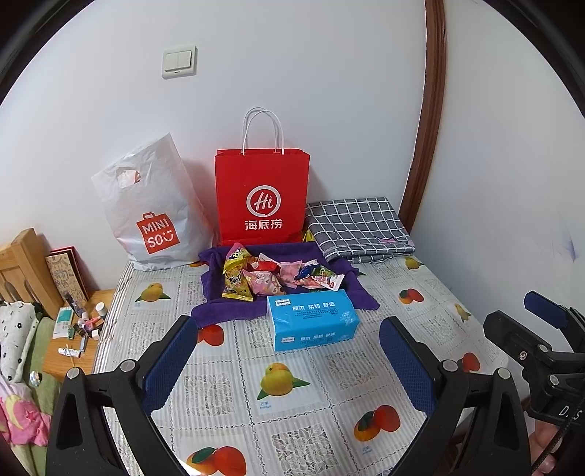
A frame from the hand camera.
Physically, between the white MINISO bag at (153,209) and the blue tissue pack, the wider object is the white MINISO bag.
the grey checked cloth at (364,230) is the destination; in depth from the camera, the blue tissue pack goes farther
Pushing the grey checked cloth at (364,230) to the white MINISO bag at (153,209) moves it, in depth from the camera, closer
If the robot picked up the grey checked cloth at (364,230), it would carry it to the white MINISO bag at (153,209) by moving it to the left in the frame.
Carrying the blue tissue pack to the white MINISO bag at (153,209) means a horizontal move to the left in the frame.
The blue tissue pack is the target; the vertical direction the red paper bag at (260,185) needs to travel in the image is down.
